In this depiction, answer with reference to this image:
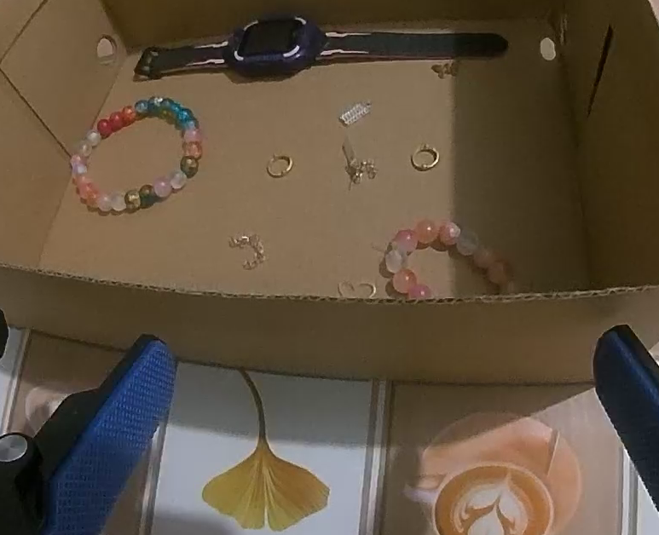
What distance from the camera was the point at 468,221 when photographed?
0.746 ft

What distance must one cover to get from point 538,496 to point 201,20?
1.060ft

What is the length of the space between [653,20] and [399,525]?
0.195 metres

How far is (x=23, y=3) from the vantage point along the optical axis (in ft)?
0.755

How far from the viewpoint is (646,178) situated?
0.447 ft

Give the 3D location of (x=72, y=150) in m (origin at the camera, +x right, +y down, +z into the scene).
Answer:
(-0.162, -0.068, 0.294)

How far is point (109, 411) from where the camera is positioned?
86 millimetres

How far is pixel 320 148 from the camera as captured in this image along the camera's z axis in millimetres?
262

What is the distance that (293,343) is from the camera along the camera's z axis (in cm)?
15.6

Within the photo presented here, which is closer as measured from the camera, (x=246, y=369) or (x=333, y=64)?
(x=246, y=369)

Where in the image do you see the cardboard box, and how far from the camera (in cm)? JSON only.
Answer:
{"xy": [299, 328], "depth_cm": 13.6}

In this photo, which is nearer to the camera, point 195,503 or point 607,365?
point 607,365

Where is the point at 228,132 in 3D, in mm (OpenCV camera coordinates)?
(-57, -73, 280)

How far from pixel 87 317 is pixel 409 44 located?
8.70 inches

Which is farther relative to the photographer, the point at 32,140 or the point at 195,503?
the point at 32,140

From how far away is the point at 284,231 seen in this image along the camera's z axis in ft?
0.809

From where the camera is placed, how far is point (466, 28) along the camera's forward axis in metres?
0.276

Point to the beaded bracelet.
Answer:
(138, 162)

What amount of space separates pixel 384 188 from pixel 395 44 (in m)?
0.096
